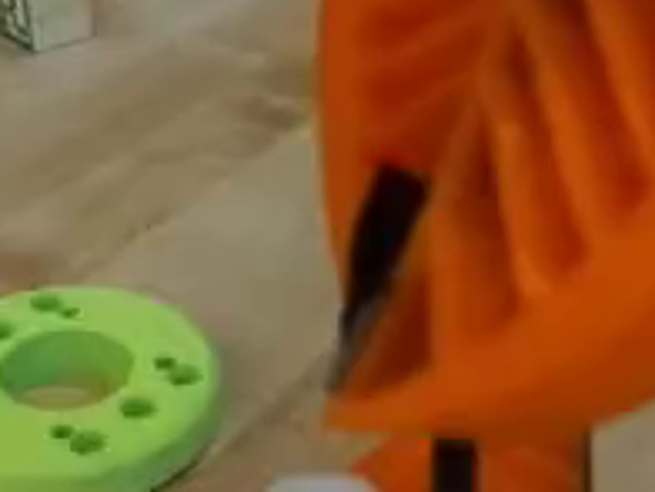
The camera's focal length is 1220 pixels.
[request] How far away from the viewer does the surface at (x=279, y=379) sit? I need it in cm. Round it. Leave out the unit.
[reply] 42
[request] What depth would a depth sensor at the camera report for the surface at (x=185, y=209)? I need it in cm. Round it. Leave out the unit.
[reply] 50
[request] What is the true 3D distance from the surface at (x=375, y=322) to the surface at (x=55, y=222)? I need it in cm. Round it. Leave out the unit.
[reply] 37
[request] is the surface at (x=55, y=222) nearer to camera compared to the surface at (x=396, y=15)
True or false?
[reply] False
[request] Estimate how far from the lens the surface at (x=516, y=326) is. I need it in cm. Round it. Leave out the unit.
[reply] 11
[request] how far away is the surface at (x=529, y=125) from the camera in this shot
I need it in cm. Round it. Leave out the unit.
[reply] 12
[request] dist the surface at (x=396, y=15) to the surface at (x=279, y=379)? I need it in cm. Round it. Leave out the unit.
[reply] 28
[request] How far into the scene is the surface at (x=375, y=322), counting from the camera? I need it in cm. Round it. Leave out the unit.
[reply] 13
